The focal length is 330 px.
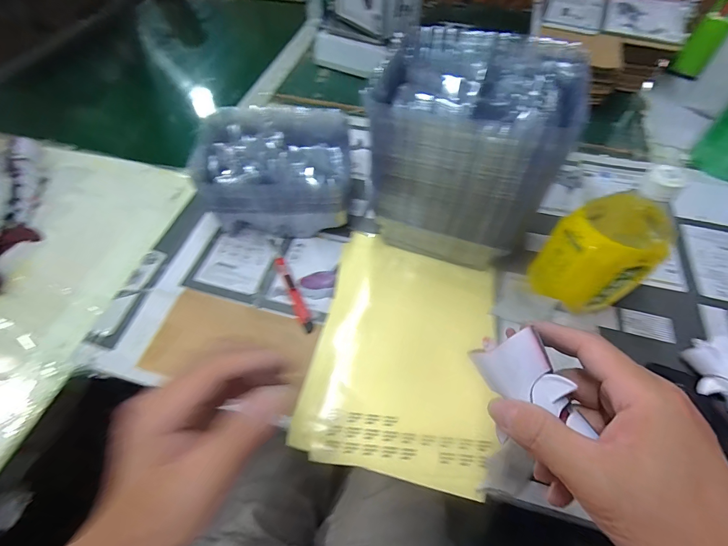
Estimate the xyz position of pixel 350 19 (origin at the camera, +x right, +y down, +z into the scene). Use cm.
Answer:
(-2.8, -54.5, 71.9)

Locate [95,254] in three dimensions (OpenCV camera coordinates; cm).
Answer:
(-40.8, -2.8, 50.9)

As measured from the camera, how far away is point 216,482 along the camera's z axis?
19.2cm

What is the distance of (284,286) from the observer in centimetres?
46.4

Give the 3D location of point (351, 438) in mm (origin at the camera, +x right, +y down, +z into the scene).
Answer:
(-14, 178, 360)

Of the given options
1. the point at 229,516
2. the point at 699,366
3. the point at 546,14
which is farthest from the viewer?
the point at 546,14

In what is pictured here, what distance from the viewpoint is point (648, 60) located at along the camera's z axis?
649mm

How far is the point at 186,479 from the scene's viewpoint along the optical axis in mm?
186

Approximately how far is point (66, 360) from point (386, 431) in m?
0.393

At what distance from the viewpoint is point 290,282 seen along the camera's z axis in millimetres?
463

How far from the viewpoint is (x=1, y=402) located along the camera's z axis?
38.9 centimetres

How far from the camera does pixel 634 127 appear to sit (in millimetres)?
656

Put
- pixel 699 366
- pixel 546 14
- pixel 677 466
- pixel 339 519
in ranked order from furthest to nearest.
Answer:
pixel 546 14 → pixel 339 519 → pixel 699 366 → pixel 677 466

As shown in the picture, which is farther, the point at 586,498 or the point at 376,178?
the point at 376,178

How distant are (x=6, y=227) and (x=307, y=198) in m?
0.489

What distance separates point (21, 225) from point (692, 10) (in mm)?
1390

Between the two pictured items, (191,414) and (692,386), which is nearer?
(191,414)

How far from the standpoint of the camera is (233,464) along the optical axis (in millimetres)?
199

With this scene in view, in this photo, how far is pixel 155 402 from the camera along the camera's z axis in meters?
0.193

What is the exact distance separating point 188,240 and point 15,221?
283 millimetres

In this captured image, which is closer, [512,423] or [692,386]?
[512,423]

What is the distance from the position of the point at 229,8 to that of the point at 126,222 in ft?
3.010

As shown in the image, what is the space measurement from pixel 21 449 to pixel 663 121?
3.942 ft
